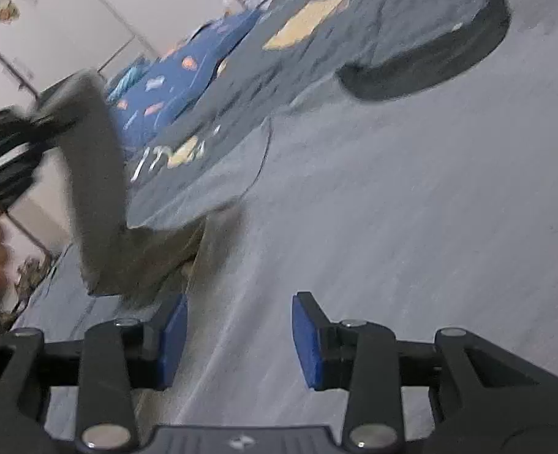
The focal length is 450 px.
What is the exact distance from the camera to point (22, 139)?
29.5 centimetres

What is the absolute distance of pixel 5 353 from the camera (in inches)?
3.14

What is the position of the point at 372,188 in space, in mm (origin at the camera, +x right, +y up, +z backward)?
(73, 29, -347)

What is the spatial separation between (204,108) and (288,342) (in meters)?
0.61

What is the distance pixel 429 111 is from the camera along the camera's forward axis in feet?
1.21

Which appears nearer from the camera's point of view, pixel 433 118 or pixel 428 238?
pixel 428 238

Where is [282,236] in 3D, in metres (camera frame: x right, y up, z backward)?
(0.003, -0.008, -0.391)

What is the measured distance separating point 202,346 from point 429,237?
0.20m

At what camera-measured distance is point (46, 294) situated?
73.1cm

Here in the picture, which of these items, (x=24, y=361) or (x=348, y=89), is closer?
(x=24, y=361)

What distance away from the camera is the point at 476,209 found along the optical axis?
0.883 ft

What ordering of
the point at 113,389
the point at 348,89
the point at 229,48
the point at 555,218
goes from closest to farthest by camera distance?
the point at 113,389, the point at 555,218, the point at 348,89, the point at 229,48

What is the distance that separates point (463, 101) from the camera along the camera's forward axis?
0.34 m

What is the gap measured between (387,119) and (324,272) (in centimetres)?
16.5

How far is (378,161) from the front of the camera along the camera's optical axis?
36.5 cm

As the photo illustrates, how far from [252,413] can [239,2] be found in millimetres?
1887

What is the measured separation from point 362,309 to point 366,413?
0.22 meters

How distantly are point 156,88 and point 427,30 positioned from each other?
0.86 meters

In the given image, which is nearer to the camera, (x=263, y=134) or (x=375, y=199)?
(x=375, y=199)

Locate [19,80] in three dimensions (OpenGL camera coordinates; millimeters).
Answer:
(-1263, 705, -1888)

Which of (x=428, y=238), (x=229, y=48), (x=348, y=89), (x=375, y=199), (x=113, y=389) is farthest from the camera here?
(x=229, y=48)

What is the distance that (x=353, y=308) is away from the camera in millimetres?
285

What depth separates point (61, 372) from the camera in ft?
0.28
